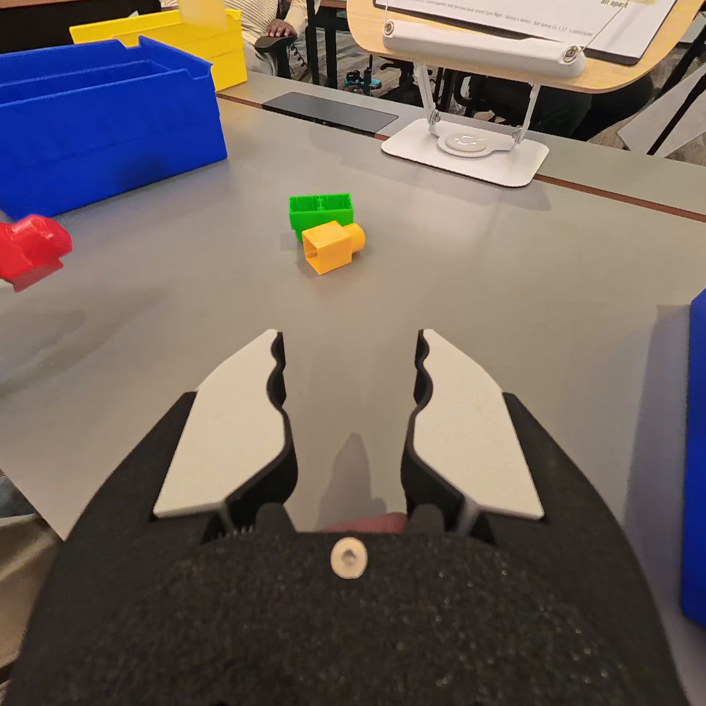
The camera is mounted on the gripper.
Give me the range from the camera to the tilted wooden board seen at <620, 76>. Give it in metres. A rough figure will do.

Roughly 0.28 m from the viewpoint.

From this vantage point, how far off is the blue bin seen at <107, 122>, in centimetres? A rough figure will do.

The blue bin seen at <107, 122> sits about 33 cm away.

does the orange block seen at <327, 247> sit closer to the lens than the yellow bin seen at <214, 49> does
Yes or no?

yes

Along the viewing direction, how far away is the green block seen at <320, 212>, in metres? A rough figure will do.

Close to 0.29 m.

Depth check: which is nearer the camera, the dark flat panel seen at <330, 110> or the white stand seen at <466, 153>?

The white stand is nearer the lens.

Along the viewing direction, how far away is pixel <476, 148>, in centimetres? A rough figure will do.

Roughly 44 cm from the viewpoint.

